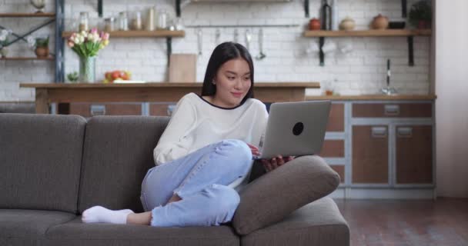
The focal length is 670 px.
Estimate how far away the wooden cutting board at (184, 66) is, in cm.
653.1
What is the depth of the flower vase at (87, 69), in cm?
535.5
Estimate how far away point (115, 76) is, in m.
6.070
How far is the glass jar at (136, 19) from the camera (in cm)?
646.5
